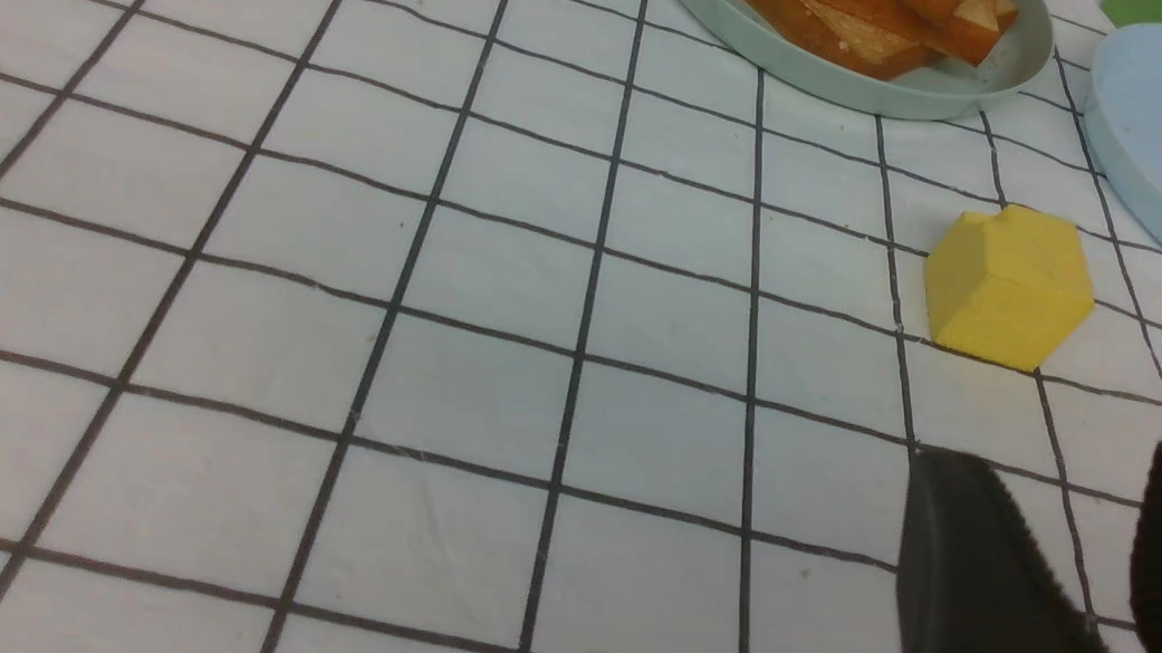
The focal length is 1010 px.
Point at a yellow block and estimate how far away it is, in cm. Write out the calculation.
Position in the image: (1007, 287)
Edge pixels: (927, 259), (1091, 310)
Apparent span = √((1091 - 927)² + (310 - 259)²) = 172 px
Real span ≈ 5.0 cm
Distance from the camera = focal length · real span / apparent span = 1010 · 5.0 / 172 = 29.4 cm
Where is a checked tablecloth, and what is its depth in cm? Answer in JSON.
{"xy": [403, 251], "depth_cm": 25.0}
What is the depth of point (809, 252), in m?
0.307
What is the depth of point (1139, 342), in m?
0.337
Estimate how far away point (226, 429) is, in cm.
20.3
